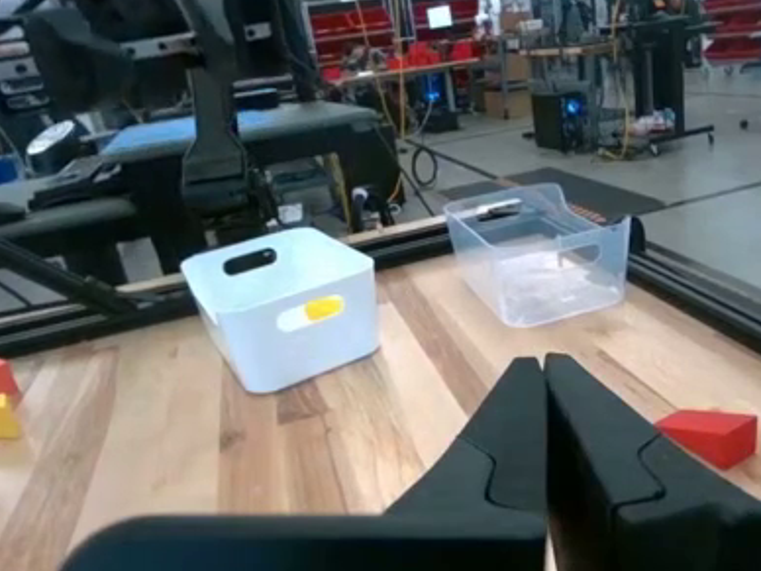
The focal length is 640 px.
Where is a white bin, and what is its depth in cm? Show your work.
Location: (283, 334)
Edges: (210, 333), (373, 269)
Size in the image = √((373 − 210)² + (333 − 269)²) = 175 px
True size ≈ 14.0 cm
Depth = focal length × true size / size in the image = 640 × 14.0 / 175 = 51.2 cm
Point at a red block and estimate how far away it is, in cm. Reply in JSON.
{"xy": [710, 432], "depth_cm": 37.6}
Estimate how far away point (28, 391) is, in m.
0.594
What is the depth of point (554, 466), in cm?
8.5
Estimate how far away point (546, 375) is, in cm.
9.6
